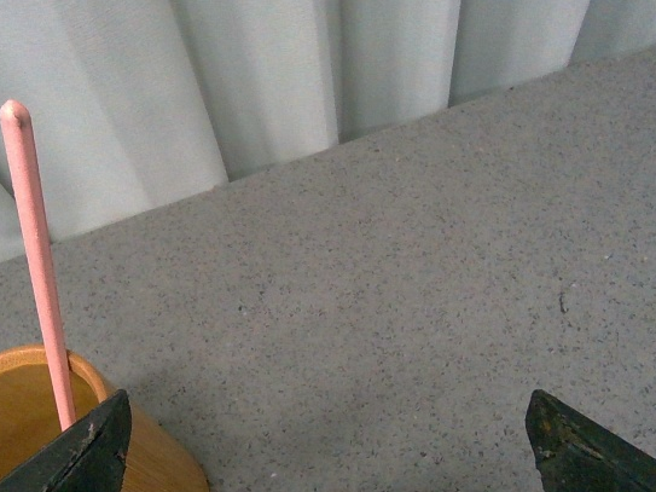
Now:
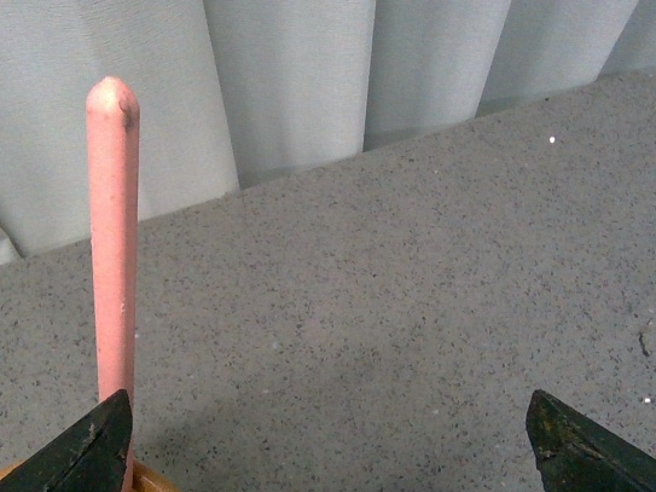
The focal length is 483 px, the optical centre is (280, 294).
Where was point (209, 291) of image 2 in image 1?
[192, 267]
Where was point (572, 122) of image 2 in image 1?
[532, 108]
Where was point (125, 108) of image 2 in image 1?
[18, 116]
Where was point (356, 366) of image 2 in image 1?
[305, 324]
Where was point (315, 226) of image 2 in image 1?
[286, 211]
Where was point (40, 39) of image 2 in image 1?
[48, 70]
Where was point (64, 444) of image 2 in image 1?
on the gripper
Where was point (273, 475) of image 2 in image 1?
[227, 408]
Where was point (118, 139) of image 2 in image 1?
[19, 138]
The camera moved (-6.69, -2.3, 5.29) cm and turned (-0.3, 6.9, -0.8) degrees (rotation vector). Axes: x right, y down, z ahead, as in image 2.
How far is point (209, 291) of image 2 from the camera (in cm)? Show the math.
In image 1: (192, 267)
Lens distortion: small
With the camera's turn undone = (192, 267) rotated by (0.3, -6.9, 0.8) degrees = (131, 262)
Shift in x = 131 - 209 = -78 px
Pixels from centre = 131 - 280 = -149 px
Depth = (focal length · move right - pixels from centre · move ahead) / shift = (483 · (-6.69) - (-149) · 5.29) / (-78) = (-3231.27 - (-788.21)) / (-78) = -2443.06 / (-78) = 31.3 cm
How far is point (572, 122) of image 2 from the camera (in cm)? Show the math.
In image 1: (532, 108)
Lens distortion: small
With the camera's turn undone = (532, 108) rotated by (0.3, -6.9, 0.8) degrees = (465, 118)
Shift in x = 465 - 572 = -107 px
Pixels from centre = 465 - 280 = 185 px
Depth = (focal length · move right - pixels from centre · move ahead) / shift = (483 · (-6.69) - 185 · 5.29) / (-107) = (-3231.27 - 978.65) / (-107) = -4209.92 / (-107) = 39.3 cm
